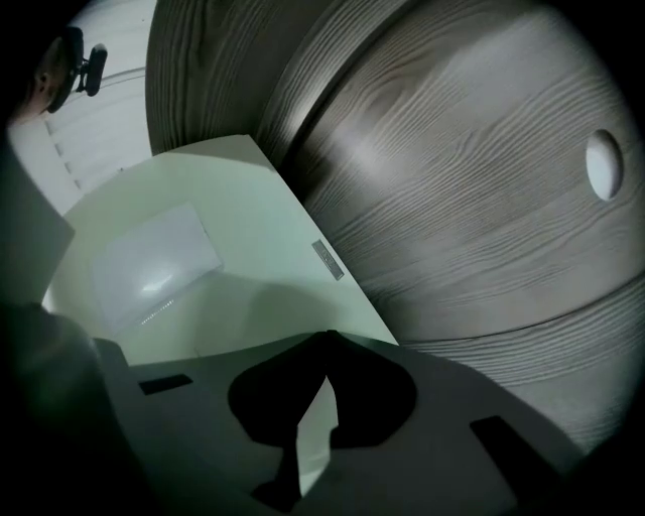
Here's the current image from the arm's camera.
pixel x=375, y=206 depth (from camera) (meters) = 0.13
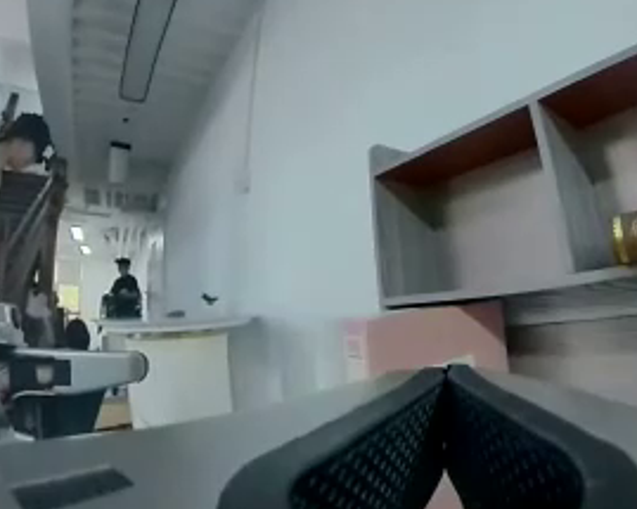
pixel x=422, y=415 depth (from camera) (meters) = 0.10
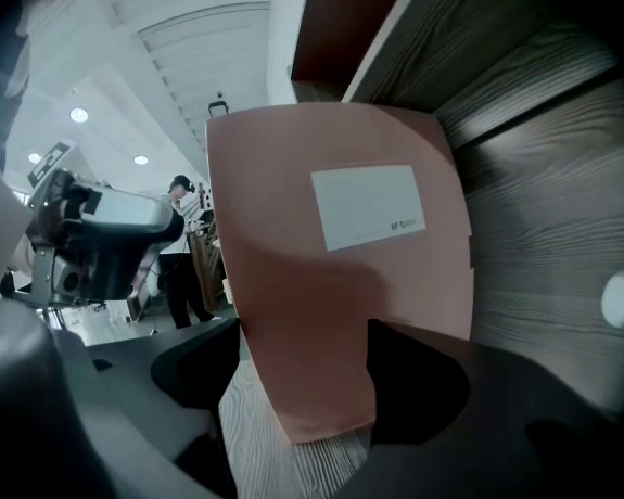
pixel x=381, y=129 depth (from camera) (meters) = 0.11
